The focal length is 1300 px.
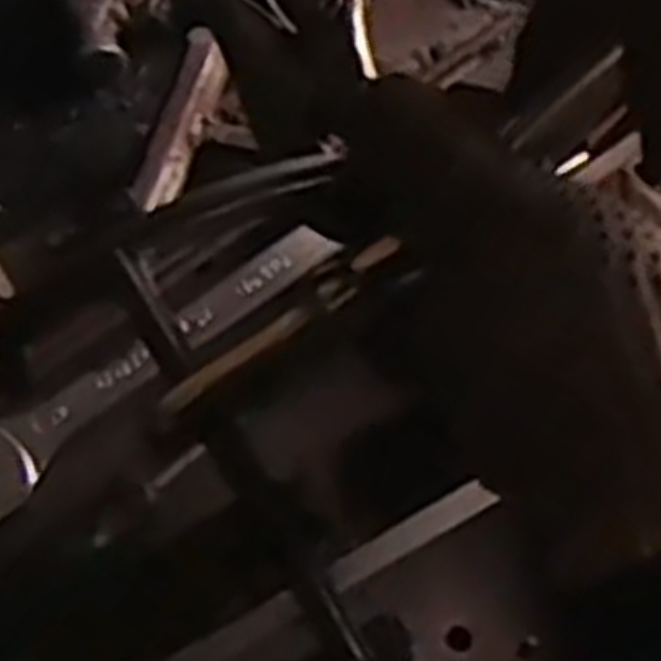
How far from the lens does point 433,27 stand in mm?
519

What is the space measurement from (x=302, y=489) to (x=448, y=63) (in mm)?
211

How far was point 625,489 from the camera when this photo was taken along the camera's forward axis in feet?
0.814

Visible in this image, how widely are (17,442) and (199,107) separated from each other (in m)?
0.142

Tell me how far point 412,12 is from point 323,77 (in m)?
0.150

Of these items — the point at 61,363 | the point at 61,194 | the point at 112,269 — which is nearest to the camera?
the point at 112,269

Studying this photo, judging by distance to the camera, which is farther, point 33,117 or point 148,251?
point 33,117

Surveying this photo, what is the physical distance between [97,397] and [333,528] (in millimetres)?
137

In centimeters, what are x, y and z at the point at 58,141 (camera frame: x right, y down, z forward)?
(-11.1, -7.7, 52.5)

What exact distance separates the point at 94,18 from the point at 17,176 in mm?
72

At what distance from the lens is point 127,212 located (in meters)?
0.348

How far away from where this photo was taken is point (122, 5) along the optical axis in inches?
20.76

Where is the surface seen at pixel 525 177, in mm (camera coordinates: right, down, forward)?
(41, -32, 280)

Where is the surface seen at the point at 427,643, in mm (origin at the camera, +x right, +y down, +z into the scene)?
(31, 100, 417)

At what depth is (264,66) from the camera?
16.22 inches

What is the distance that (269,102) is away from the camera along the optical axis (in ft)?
1.337

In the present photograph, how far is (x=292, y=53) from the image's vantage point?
404 millimetres

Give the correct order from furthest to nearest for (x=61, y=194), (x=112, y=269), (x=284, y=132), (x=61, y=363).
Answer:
(x=61, y=194) > (x=61, y=363) > (x=284, y=132) > (x=112, y=269)

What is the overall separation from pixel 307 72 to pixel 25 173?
0.556 ft

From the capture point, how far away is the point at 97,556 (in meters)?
0.411

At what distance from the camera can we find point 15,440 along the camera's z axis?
44.1 centimetres

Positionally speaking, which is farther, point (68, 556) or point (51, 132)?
point (51, 132)
